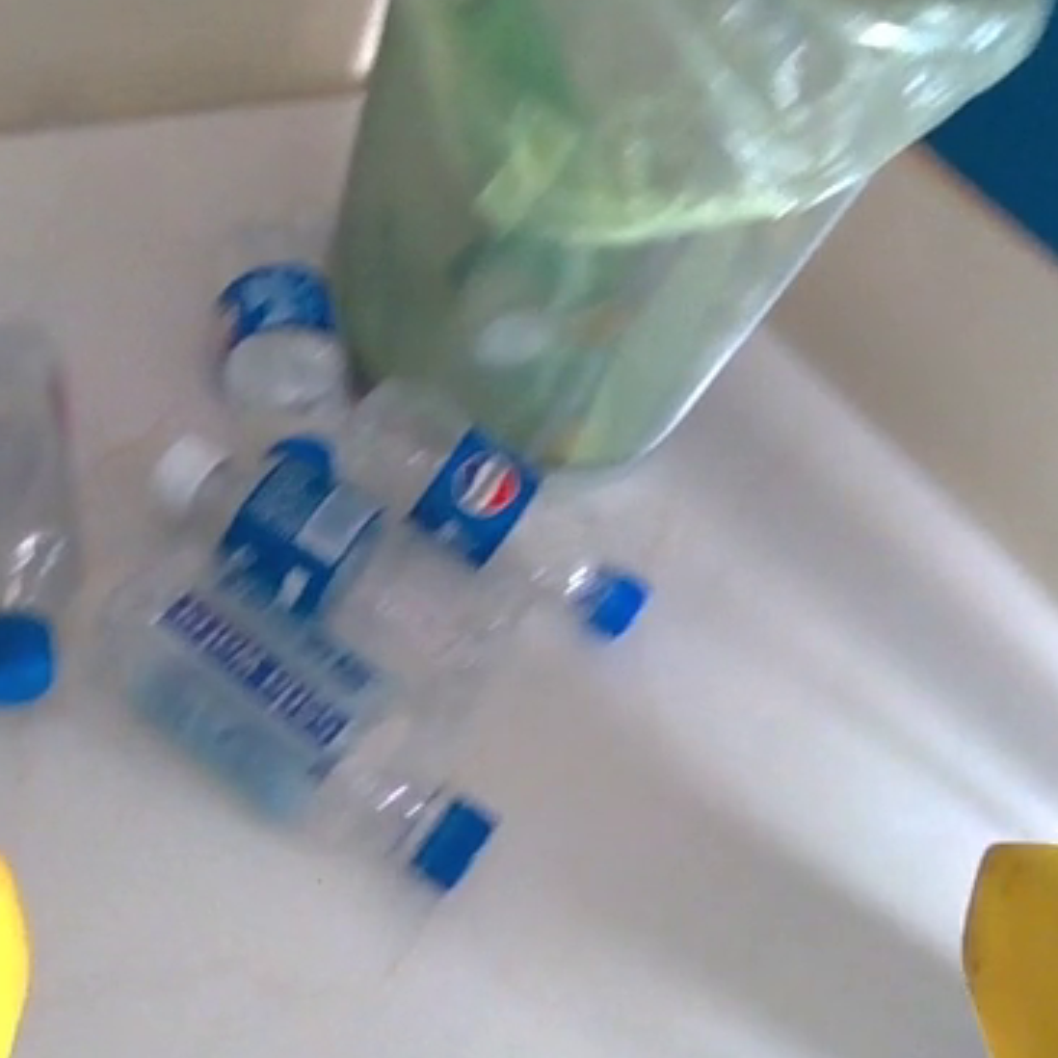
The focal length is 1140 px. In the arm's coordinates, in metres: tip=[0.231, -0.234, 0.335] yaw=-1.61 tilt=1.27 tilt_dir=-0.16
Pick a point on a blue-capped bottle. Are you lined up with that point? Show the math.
Blue-capped bottle: at (1, 472)
Where the gripper would land, going straight down: below the image
Error right in the image ≈ -0.100 m
Error up in the image ≈ 0.268 m
Image right, in the arm's axes = (cos(yaw), sin(yaw)) = (cos(-1.61), sin(-1.61)) = (-0.039, -0.999)
Image up, in the arm's axes = (-sin(yaw), cos(yaw)) = (0.999, -0.039)
Move = error right * image right + error up * image up = -0.100 * (-0.039, -0.999) + 0.268 * (0.999, -0.039) = (0.272, 0.089) m
Target = tip + move = (0.231, -0.234) + (0.272, 0.089) = (0.503, -0.145) m
Distance to move = sqrt(0.272^2 + 0.089^2) = 0.286 m
Lined up (within 0.02 m)? 0.286 >= 0.02, so no
